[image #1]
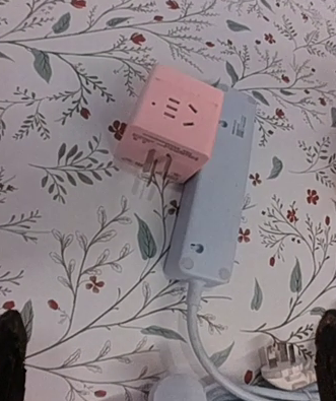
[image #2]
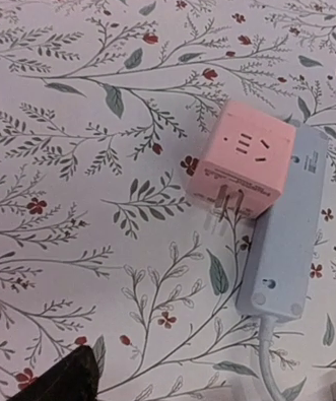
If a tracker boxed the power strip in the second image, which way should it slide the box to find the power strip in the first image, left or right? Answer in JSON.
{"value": "left"}
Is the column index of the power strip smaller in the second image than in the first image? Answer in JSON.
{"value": "no"}
